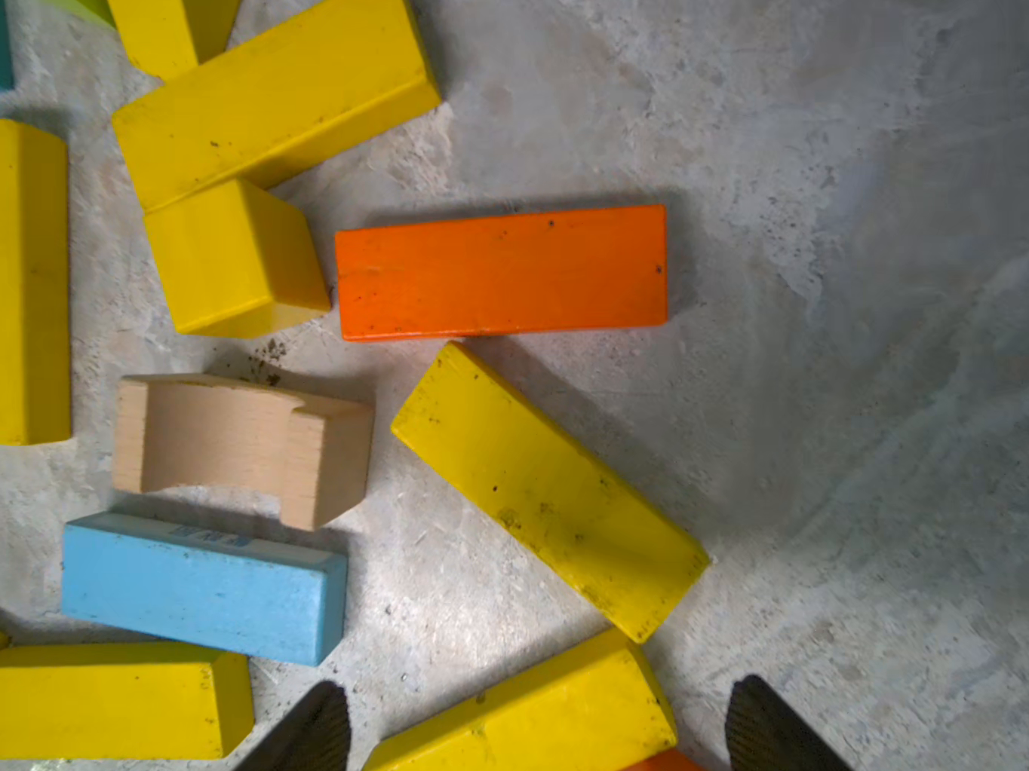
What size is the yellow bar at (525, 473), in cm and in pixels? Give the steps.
Actual span ~ 9.0 cm
Endpoints: (419, 384), (678, 601)
Apparent span = sqrt((678 - 419)**2 + (601 - 384)**2) = 338 px
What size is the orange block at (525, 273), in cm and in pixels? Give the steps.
Actual span ~ 8.9 cm
Endpoints: (338, 285), (667, 264)
Apparent span = sqrt((667 - 338)**2 + (285 - 264)**2) = 330 px
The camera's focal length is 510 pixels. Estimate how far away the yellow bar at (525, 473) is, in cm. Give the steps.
Depth = focal length * actual span / apparent span = 510 * 9.0 / 338 = 13.6 cm
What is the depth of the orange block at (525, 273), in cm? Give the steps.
Depth = focal length * actual span / apparent span = 510 * 8.9 / 330 = 13.8 cm
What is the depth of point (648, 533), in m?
0.138
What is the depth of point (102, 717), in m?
0.161
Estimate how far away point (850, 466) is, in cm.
14.3
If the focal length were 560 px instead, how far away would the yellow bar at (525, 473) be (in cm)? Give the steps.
Depth = focal length * actual span / apparent span = 560 * 9.0 / 338 = 14.9 cm
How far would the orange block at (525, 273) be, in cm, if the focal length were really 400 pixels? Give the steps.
Depth = focal length * actual span / apparent span = 400 * 8.9 / 330 = 10.8 cm
